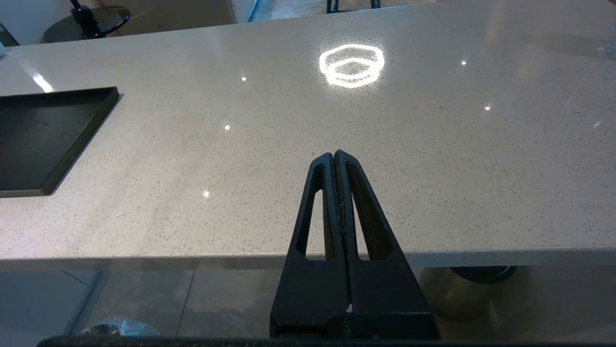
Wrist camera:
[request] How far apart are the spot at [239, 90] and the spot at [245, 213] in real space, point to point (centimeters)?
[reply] About 26.5 cm.
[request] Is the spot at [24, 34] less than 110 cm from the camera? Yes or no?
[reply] no
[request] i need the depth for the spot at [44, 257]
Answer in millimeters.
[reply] 363 mm or so.
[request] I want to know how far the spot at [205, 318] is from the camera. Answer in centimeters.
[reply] 108.6 cm from the camera.
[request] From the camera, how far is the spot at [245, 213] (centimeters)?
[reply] 37.2 cm, roughly.
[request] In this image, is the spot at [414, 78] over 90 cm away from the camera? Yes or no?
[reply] no
